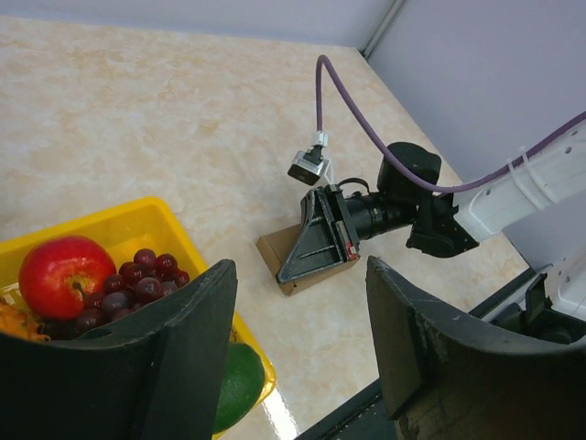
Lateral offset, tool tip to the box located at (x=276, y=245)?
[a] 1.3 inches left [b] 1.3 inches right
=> a
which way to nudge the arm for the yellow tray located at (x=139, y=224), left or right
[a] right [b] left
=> b
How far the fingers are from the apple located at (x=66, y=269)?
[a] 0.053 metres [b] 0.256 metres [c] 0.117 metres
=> b
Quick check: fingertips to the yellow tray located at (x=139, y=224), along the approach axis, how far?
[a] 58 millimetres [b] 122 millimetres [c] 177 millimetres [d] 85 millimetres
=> c
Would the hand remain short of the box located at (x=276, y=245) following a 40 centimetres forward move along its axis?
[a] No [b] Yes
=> a
